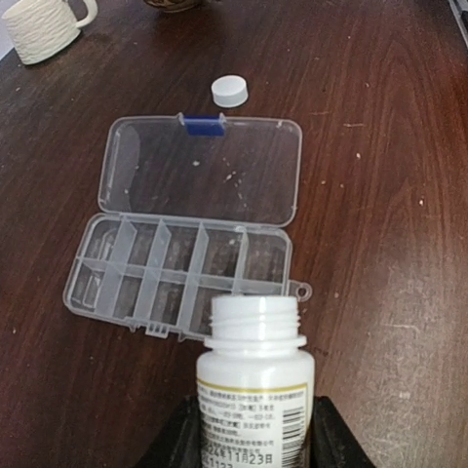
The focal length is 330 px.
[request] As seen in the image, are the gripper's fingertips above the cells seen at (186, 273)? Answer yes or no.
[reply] no
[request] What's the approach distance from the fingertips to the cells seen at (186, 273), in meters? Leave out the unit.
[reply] 0.094
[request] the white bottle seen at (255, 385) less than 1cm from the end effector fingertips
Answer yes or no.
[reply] no
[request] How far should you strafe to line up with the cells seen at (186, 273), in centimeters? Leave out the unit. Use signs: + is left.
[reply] 3.8
